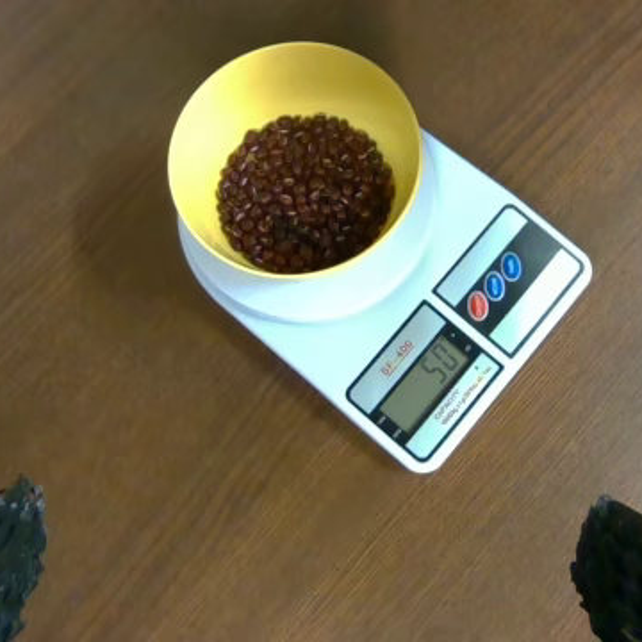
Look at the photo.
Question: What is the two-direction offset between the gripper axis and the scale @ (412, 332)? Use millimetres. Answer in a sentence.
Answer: To center the scale @ (412, 332) on the tool axis, the gripper moves 50 mm right and 69 mm down.

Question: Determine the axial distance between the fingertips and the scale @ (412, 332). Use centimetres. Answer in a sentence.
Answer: The approach depth from the fingertips to the scale @ (412, 332) is about 20.6 cm.

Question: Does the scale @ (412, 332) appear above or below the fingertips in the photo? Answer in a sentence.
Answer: The scale @ (412, 332) appears above the fingertips in the photo.

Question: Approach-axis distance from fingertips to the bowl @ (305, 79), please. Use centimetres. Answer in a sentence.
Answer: Counting only the direction the gripper points, the bowl @ (305, 79) is ahead of the jaw tips by 25.2 cm.

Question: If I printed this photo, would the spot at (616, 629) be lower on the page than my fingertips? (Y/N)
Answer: Y.

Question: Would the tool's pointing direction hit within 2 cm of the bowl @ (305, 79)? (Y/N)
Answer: N.

